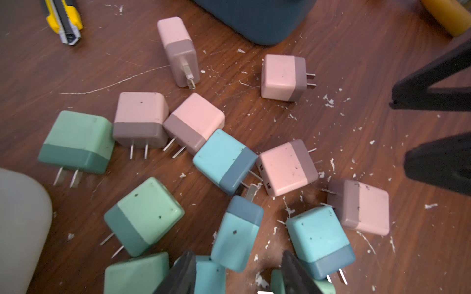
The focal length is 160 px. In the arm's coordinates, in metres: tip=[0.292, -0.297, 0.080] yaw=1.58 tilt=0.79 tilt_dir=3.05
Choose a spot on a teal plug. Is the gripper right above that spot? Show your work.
Teal plug: pixel (234, 241)
Where the gripper would land: (232, 247)
Error right in the picture ≈ 0.001 m
Error up in the picture ≈ 0.003 m
Picture right, in the arm's axes = (cos(yaw), sin(yaw)) = (cos(1.58), sin(1.58)) = (-0.009, 1.000)
Picture up, in the arm's axes = (-sin(yaw), cos(yaw)) = (-1.000, -0.009)
Move = error right * picture right + error up * picture up = 0.001 * (-0.009, 1.000) + 0.003 * (-1.000, -0.009) = (-0.003, 0.001) m
New position = tip + move = (0.292, -0.297) + (-0.003, 0.001) = (0.289, -0.296) m
Distance to move = sqrt((-0.003)^2 + 0.001^2) = 0.003 m
Lined up (within 0.02 m)? 0.003 < 0.02, so yes
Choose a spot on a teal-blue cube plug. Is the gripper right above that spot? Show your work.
Teal-blue cube plug: pixel (321, 243)
Where the gripper would land: (232, 247)
Error right in the picture ≈ 0.074 m
Error up in the picture ≈ -0.001 m
Picture right, in the arm's axes = (cos(yaw), sin(yaw)) = (cos(1.58), sin(1.58)) = (-0.009, 1.000)
Picture up, in the arm's axes = (-sin(yaw), cos(yaw)) = (-1.000, -0.009)
Move = error right * picture right + error up * picture up = 0.074 * (-0.009, 1.000) + (-0.001) * (-1.000, -0.009) = (0.000, 0.074) m
New position = tip + move = (0.292, -0.297) + (0.000, 0.074) = (0.292, -0.223) m
Distance to move = sqrt(0.000^2 + 0.074^2) = 0.074 m
Lined up (within 0.02 m)? 0.074 >= 0.02, so no
